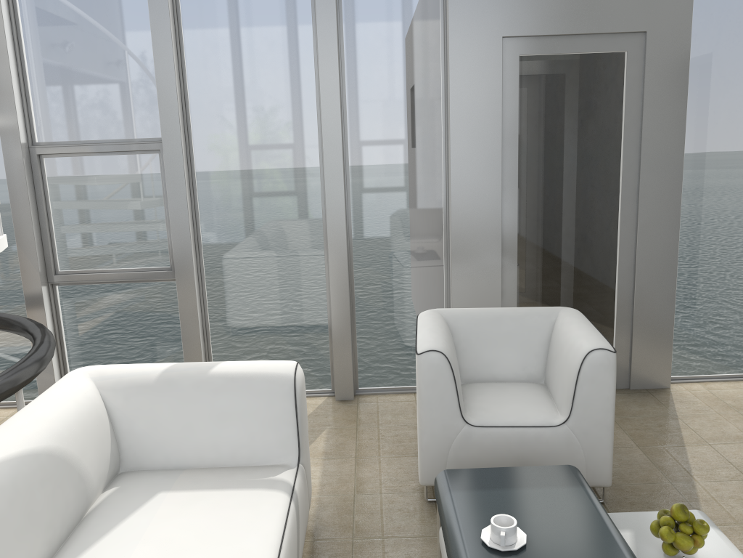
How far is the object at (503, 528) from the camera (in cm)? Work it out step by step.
Edges: (503, 513), (503, 546)
Real size ≈ 9.6 cm
Size in the image = 546 - 513 = 33 px
Focal length ≈ 640 px
Depth = focal length × real size / size in the image = 640 × 9.6 / 33 = 186.2 cm
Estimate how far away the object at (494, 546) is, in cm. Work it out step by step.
Edges: (480, 537), (526, 539)
Real size ≈ 13.7 cm
Size in the image = √((526 - 480)² + (539 - 537)²) = 46 px
Depth = focal length × real size / size in the image = 640 × 13.7 / 46 = 190.6 cm
